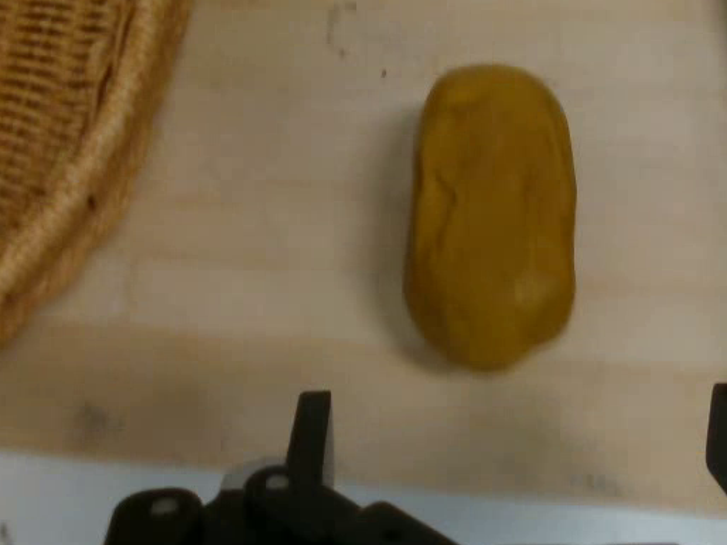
Does the potato located at [494, 213] measure less than 3 cm from side to side?
No.
The length of the potato located at [494, 213] is what, in centimeters? Leave out the unit.
8.9
Need depth of the potato located at [494, 213] from the camera. Report lengths in centimeters. Leave out the unit.
23.6
